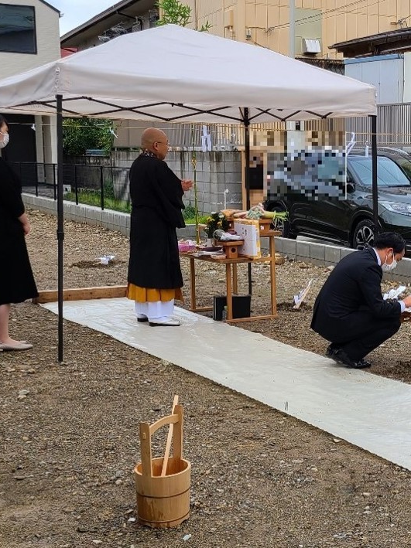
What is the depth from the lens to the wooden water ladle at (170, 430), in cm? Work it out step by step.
Edge pixels: (176, 394), (163, 476)
Real span across the line of sight ≈ 37.5 cm
Span in pixels = sqrt((176 - 163)^2 + (476 - 394)^2) = 83 px
Focal length ≈ 820 px
Distance = focal length * real span / span in pixels = 820 * 37.5 / 83 = 370.5 cm
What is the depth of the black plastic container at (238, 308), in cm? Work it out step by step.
Edge pixels: (212, 308), (251, 307)
Real span across the line of sight ≈ 37.5 cm
Span in pixels = sqrt((251 - 212)^2 + (308 - 307)^2) = 39 px
Distance = focal length * real span / span in pixels = 820 * 37.5 / 39 = 788.5 cm
